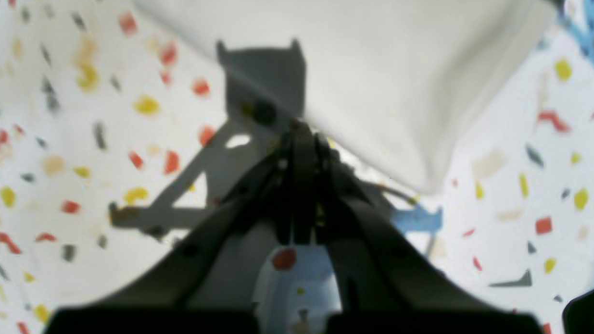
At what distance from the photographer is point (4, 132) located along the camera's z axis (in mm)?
145

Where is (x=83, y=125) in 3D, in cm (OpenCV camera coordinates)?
(-11.5, -2.2, 14.2)

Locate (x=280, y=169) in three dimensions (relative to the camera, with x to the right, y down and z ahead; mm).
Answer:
(-6, 1, 98)

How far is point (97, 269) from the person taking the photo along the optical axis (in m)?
0.145

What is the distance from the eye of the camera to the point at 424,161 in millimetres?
132

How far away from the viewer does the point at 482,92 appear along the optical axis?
0.129 metres

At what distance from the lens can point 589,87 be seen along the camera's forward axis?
0.415 ft

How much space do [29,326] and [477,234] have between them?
0.843 ft

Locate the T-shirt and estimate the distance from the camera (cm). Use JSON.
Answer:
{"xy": [398, 66], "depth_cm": 13.0}

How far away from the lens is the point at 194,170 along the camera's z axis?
139mm

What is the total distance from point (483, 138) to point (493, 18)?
2.31 inches

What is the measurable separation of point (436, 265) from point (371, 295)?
0.093 meters

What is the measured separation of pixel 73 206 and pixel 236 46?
125 mm

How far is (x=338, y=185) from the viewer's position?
0.090m

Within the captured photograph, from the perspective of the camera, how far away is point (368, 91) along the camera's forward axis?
0.431ft
